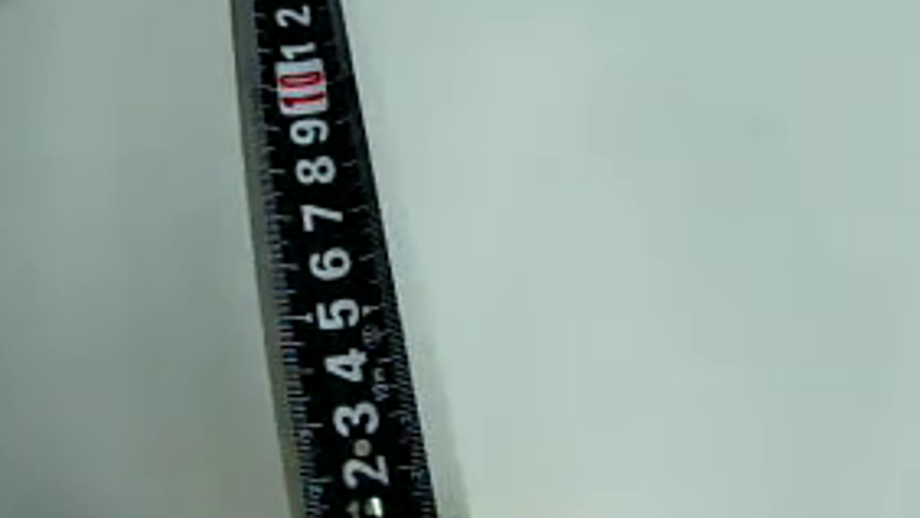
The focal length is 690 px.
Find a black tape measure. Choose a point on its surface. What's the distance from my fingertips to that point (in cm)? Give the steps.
Where the fingertips would meet: at (404, 514), depth ≈ 12.5 cm
Black tape measure: at (347, 386), depth ≈ 11.7 cm
Forward = object depth − fingertip depth = 11.7 − 12.5 = -0.8 cm
Right of the fingertips ≈ -1.0 cm
Down from the fingertips ≈ -2.9 cm
Distance = √(forward² + right² + down²) = √((-0.8)² + (-1.0)² + (-2.9)²) = 3.2 cm
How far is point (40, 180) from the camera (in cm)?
15.6
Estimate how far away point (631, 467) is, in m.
0.132
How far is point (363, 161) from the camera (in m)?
0.134
